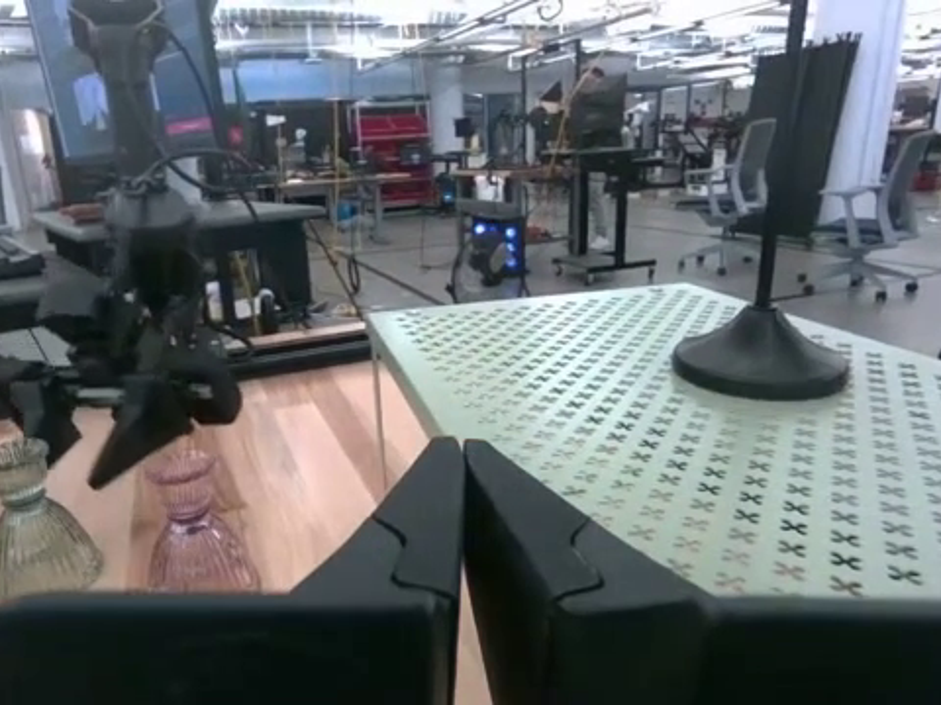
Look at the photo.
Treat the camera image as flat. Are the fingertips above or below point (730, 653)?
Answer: above
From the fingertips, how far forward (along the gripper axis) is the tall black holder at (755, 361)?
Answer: approx. 14.9cm
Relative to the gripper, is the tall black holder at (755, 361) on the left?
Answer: nope
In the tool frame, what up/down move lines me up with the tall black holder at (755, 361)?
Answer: down 3.8cm
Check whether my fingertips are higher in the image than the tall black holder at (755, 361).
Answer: nope
